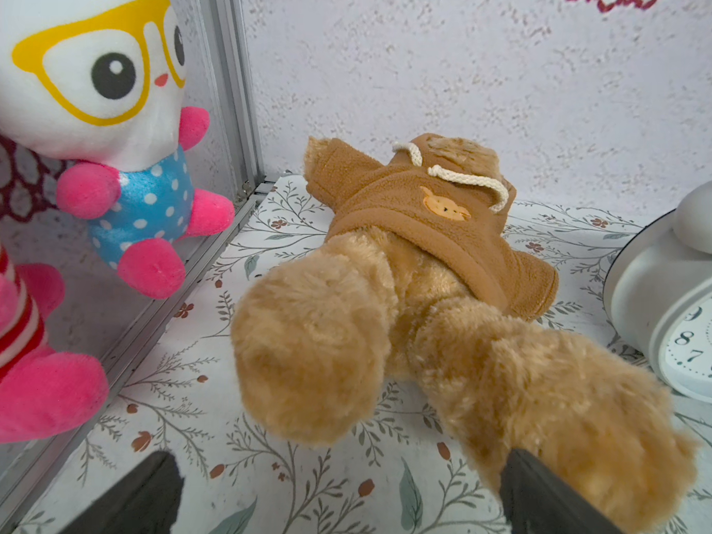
- How far is the spot at pixel (x=627, y=428) from me, looking through this camera, in inches? Roughly is fine.
- It's about 4 in away.
- How far is the spot at pixel (x=23, y=422) from me, looking through this camera, in inches? Roughly is fine.
- It's about 6 in away.
- How far is the spot at pixel (x=35, y=357) from me, looking through this camera, in inches? Roughly is fine.
- It's about 6 in away.
- How far is the spot at pixel (x=466, y=108) from me, looking through this camera, in inches? Roughly is fine.
- It's about 15 in away.
